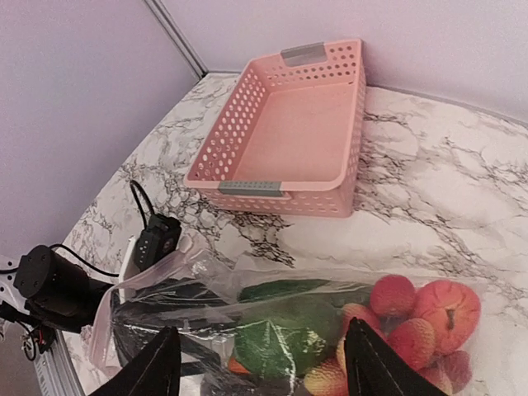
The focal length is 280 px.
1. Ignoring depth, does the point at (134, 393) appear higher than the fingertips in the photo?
no
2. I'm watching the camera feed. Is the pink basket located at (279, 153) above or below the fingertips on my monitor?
above
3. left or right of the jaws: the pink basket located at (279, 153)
right
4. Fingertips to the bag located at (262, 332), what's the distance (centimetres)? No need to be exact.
9
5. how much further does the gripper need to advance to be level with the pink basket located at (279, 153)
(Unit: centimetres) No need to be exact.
36
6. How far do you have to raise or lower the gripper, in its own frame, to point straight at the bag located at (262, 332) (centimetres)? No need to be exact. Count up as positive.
-7
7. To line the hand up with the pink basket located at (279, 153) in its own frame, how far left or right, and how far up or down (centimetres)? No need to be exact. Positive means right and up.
[4, -4]
